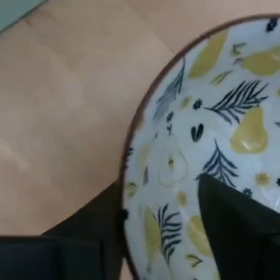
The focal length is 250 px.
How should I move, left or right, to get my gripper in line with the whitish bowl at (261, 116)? Right
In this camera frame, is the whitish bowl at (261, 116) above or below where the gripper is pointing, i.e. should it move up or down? Up
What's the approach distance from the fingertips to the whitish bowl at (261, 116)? 25 millimeters
